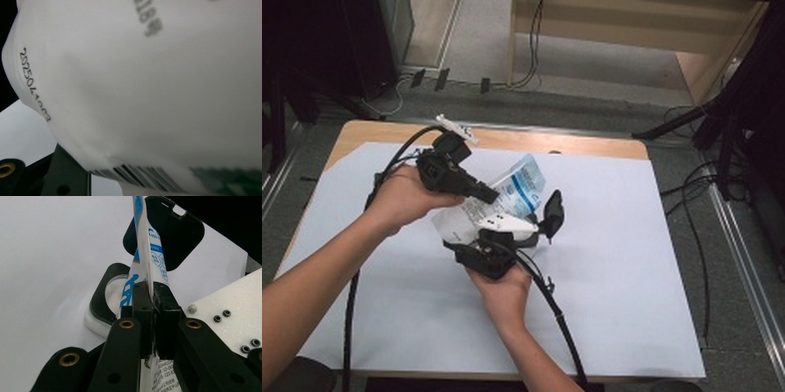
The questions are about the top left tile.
- Which of these is closer to the viewer: pixel (37, 60) or pixel (8, 129)?
- pixel (37, 60)
- What's the range from the camera to pixel (69, 35)?
- roughly 56 mm
- How much distance separates the camera from pixel (6, 176)?
- roughly 61 mm
- Which is nearer to us in this shot, pixel (15, 129) or pixel (17, 186)?
- pixel (17, 186)
